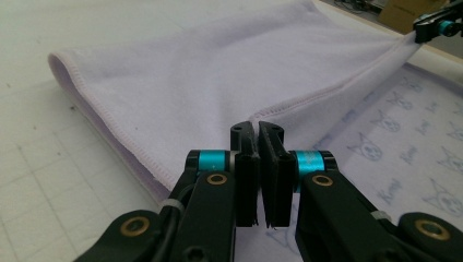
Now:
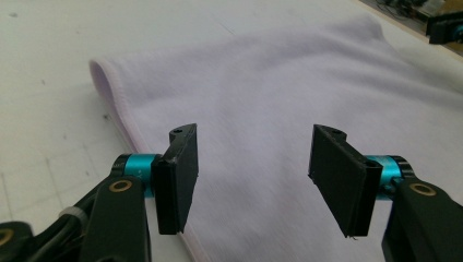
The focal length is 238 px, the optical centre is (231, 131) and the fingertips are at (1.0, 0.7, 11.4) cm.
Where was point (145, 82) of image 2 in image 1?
[103, 68]
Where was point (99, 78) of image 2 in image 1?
[59, 70]
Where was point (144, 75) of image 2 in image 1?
[101, 62]
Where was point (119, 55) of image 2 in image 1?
[76, 48]
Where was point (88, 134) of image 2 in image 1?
[57, 123]
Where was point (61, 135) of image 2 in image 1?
[31, 127]
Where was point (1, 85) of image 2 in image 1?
out of view
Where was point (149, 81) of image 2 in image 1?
[106, 66]
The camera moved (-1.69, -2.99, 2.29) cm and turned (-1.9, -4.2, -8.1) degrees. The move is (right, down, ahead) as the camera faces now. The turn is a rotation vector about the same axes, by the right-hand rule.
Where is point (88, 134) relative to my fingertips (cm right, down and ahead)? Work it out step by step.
Same point in image 1: (57, 123)
Lens distortion: small
With the camera's turn undone = (57, 123) rotated by (1.9, 4.2, 8.1) degrees = (85, 94)
Disparity in y = 94 - 134 = -40 px
Pixels from centre = 94 - 131 = -37 px
Depth = (focal length * move down - pixels from centre * move ahead) / disparity = (238 * (-2.99) - (-37) * 2.29) / (-40) = (-711.62 - (-84.73)) / (-40) = -626.89 / (-40) = 15.7 cm
Right of the camera = (x - centre x) * depth / focal length = (88 - 231) * 15.7 / 238 = -9.4 cm
Down from the camera = (y - centre y) * depth / focal length = (134 - 131) * 15.7 / 238 = 0.2 cm
From the fingertips = (right, down, depth) - fingertips = (-9.4, 0.2, 15.7) - (1.0, 0.7, 11.4) = (-10.4, -0.5, 4.3) cm
Between the fingers? no
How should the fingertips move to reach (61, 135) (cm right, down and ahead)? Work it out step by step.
Same point in image 1: (31, 127)
Lens distortion: small
With the camera's turn undone = (31, 127) rotated by (1.9, 4.2, 8.1) degrees = (61, 94)
Disparity in y = 94 - 135 = -41 px
Pixels from centre = 94 - 131 = -37 px
Depth = (focal length * move down - pixels from centre * move ahead) / disparity = (238 * (-2.99) - (-37) * 2.29) / (-41) = (-711.62 - (-84.73)) / (-41) = -626.89 / (-41) = 15.3 cm
Right of the camera ~ -11.1 cm
Down from the camera ~ 0.3 cm
From the fingertips = (right, down, depth) - fingertips = (-11.1, 0.3, 15.3) - (1.0, 0.7, 11.4) = (-12.1, -0.4, 3.9) cm
Between the fingers? no
